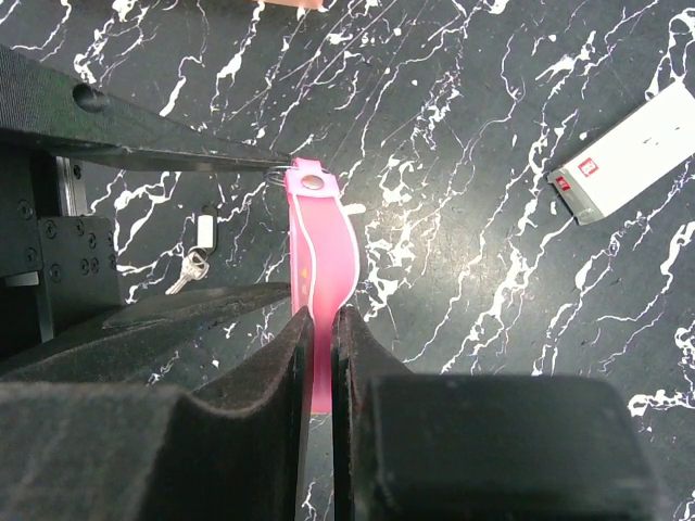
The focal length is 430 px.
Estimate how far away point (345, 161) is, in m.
0.388
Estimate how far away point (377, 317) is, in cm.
38.9
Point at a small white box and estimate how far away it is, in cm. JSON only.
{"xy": [653, 140], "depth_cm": 33.5}
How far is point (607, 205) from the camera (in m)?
0.338
